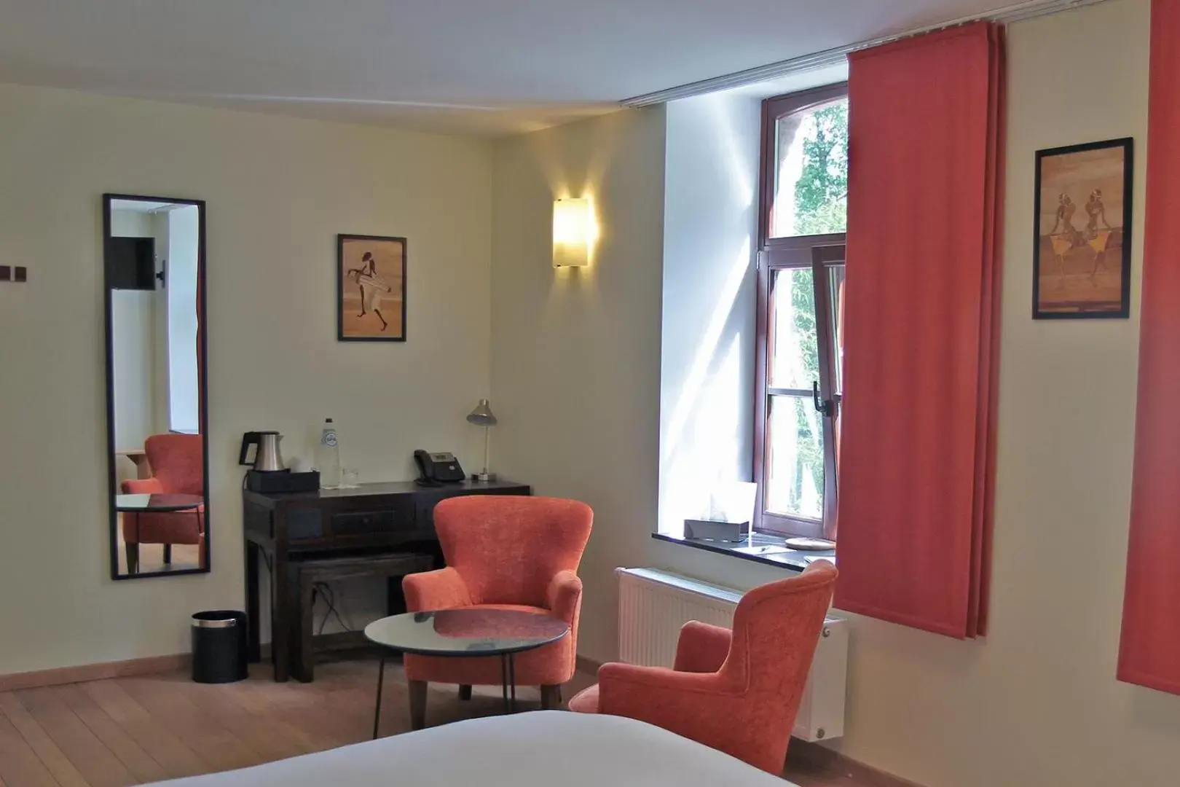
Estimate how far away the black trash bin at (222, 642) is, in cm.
488.3
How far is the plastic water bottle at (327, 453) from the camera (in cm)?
541.8
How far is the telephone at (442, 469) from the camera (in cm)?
559.0
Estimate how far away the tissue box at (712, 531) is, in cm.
450.0
